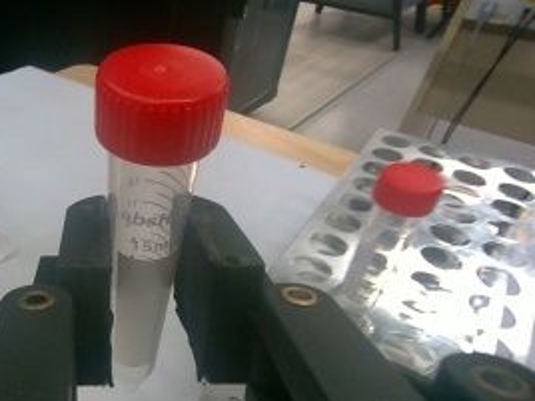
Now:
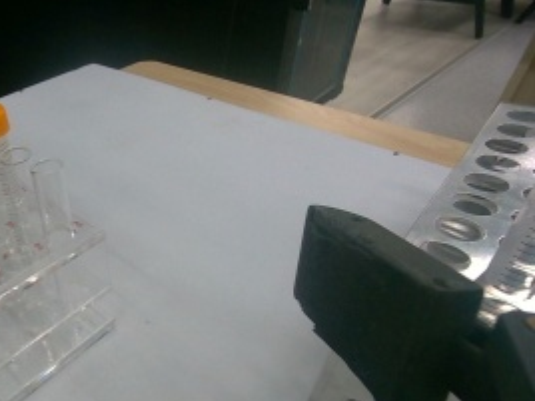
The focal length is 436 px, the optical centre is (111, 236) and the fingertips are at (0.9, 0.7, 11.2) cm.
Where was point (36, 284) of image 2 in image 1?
out of view
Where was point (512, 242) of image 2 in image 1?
[365, 257]
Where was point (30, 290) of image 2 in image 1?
out of view
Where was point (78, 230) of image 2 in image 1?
out of view
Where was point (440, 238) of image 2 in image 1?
[314, 251]
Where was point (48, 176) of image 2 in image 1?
out of view
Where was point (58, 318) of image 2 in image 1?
out of view
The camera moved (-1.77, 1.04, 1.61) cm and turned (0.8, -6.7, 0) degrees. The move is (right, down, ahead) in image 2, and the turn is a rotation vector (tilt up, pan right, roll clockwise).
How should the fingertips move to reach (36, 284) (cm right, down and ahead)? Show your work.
Match in image 1: out of view, so can't triangulate
Depth by eye: about 19.4 cm
Right of the camera = (x - centre x) * depth / focal length = (36 - 111) * 19.4 / 436 = -3.3 cm
Down from the camera = (y - centre y) * depth / focal length = (284 - 236) * 19.4 / 436 = 2.1 cm
Offset = (right, down, depth) - fingertips = (-3.3, 2.1, 19.4) - (0.9, 0.7, 11.2) = (-4.2, 1.4, 8.2) cm
Is that point where the fingertips would close? no
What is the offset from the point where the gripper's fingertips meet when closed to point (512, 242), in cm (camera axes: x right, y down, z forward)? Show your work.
Match in image 1: (365, 257)
Lens distortion: small
Without the rotation = (365, 257) rotated by (-0.8, 6.7, 0) degrees = (439, 265)
Shift in x = 439 - 512 = -73 px
Pixels from centre = 439 - 111 = 328 px
Depth = (focal length * move right - pixels from centre * move ahead) / shift = (436 * (-1.77) - 328 * 1.61) / (-73) = (-771.72 - 528.08) / (-73) = -1299.8 / (-73) = 17.8 cm
Right of the camera: about 16.6 cm
Down from the camera: about 0.2 cm
Offset = (right, down, depth) - fingertips = (16.6, 0.2, 17.8) - (0.9, 0.7, 11.2) = (15.7, -0.5, 6.6) cm
Is that point where the fingertips would close? no
